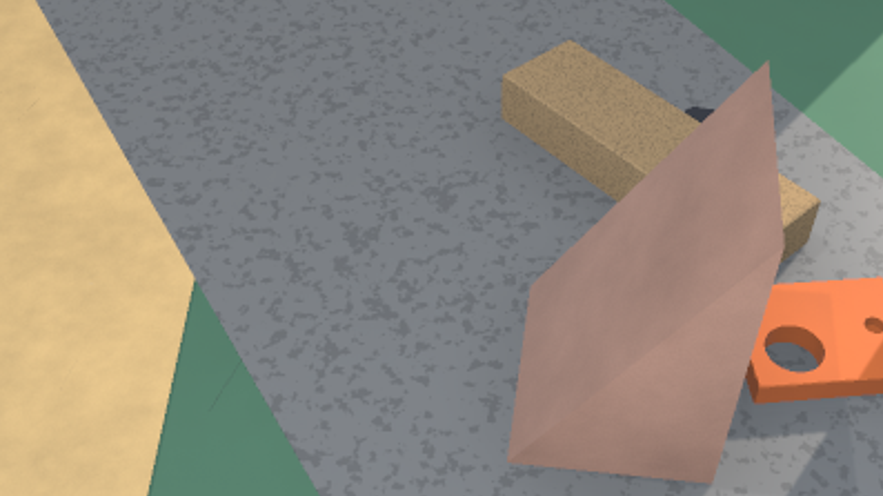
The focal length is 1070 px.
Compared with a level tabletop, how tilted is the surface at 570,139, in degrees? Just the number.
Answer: 89
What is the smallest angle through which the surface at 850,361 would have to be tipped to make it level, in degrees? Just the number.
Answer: 0
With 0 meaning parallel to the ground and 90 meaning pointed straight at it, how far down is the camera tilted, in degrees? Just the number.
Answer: 45
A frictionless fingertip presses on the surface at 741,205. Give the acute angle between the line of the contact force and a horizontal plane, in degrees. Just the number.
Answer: 31
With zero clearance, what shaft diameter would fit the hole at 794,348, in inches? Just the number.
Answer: 0.9
